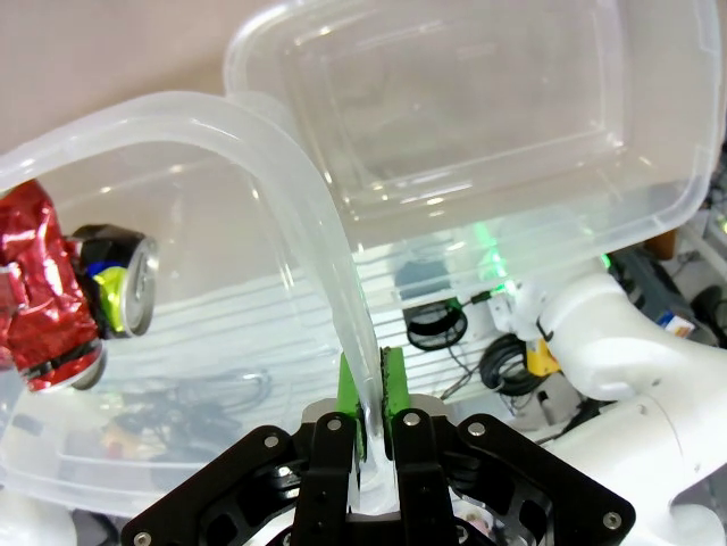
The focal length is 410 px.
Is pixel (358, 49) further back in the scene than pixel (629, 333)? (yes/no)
No
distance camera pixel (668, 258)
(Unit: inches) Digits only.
60.0
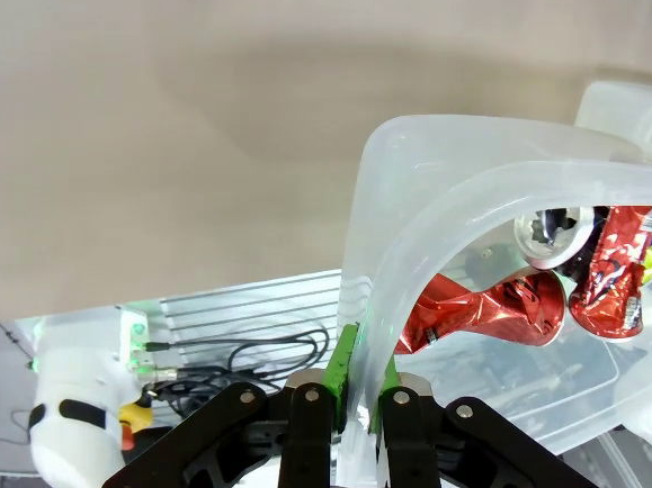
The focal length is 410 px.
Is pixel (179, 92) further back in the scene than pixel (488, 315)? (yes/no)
Yes
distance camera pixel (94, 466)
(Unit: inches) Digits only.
12.7
